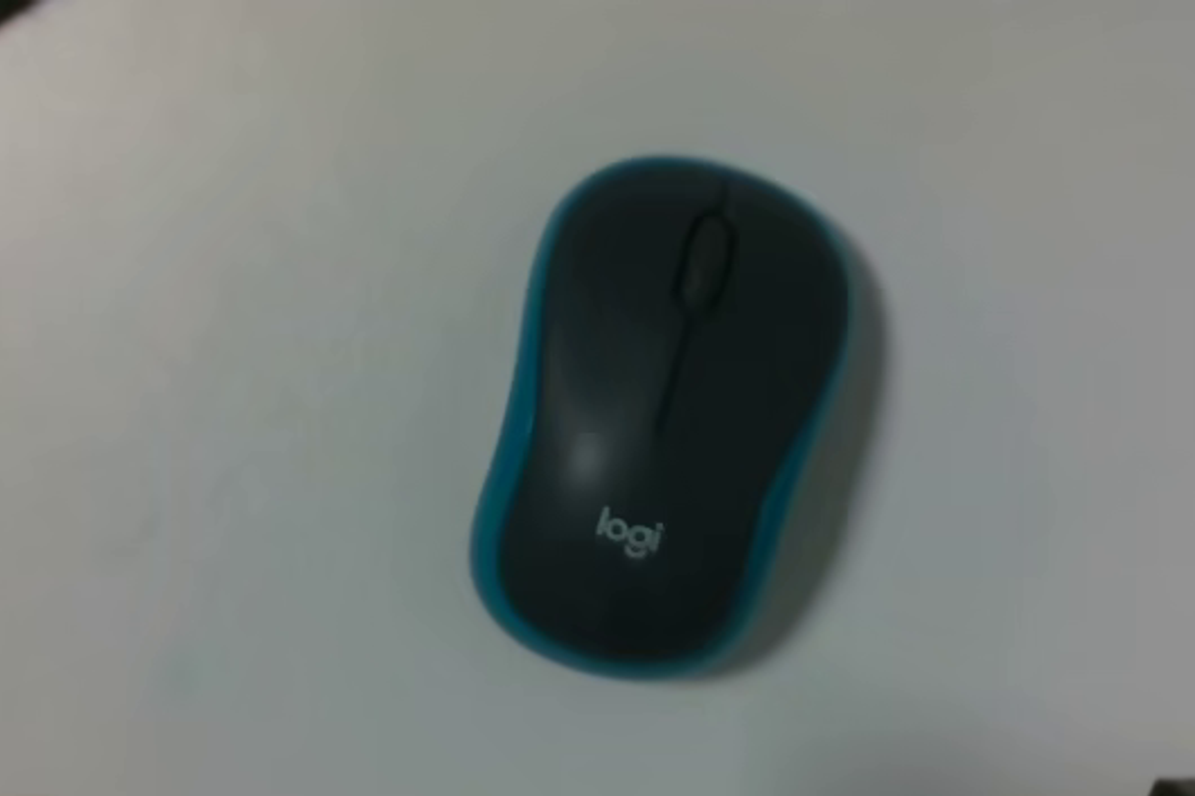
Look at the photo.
A gripper closing on the mouse needs an opening of about 5 cm.
Based on the photo, the length of the mouse is estimated at 9 cm.
The distance separating the mouse @ (686,337) and the recessed oval scroll wheel @ (711,237) is roughly 2 cm.
The estimated depth of the mouse from the camera is 23 cm.
